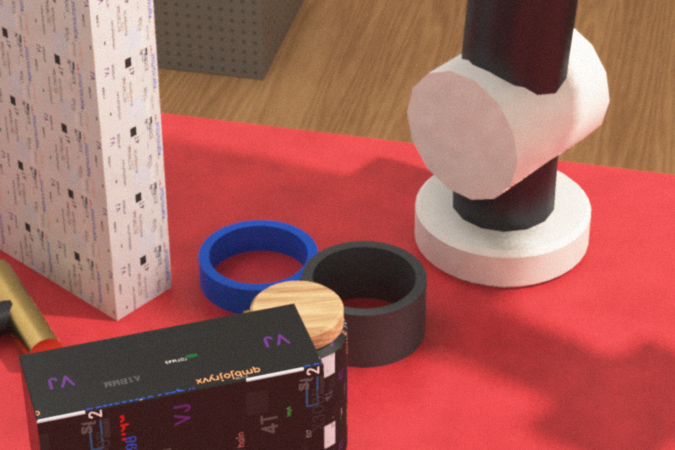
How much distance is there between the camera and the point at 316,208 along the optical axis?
1557mm

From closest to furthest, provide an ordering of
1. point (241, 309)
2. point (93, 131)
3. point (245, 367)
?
point (245, 367)
point (93, 131)
point (241, 309)

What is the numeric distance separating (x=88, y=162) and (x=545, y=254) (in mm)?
353

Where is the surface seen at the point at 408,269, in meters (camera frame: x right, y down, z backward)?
(0.053, 0.033, -1.418)

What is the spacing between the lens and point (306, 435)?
1100mm

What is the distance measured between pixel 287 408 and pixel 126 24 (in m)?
0.35

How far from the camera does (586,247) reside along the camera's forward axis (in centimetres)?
150.1

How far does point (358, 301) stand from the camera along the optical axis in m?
1.46

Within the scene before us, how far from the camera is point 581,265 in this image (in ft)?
4.89

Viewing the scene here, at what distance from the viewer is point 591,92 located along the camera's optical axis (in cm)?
143.7

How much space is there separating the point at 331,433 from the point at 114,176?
25.0cm

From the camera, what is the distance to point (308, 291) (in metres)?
1.26

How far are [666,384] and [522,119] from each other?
217mm

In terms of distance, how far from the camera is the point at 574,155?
3.31 metres

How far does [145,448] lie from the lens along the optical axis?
106.8cm

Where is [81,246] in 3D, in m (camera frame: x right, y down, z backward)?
(-0.190, 0.016, -1.423)

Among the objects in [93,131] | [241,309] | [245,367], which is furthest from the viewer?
[241,309]

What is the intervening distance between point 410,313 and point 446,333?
0.05 m

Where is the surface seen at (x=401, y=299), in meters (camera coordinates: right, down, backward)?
(0.046, 0.054, -1.377)

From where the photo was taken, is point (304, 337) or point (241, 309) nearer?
point (304, 337)

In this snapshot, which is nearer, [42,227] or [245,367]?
[245,367]

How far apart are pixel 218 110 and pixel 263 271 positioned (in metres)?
1.97

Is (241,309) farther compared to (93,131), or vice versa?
(241,309)
